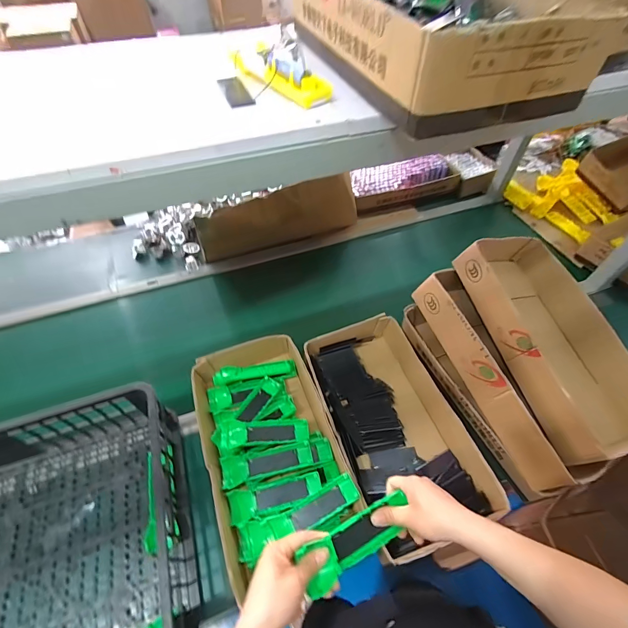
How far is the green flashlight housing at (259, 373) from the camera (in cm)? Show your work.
Edge pixels: (212, 377), (295, 368)
Physical size ≈ 18.4 cm
Size in the image = √((295 − 212)² + (377 − 368)²) = 83 px
Focal length ≈ 330 px
Distance from the camera = focal length × physical size ÷ size in the image = 330 × 18.4 ÷ 83 = 73.2 cm
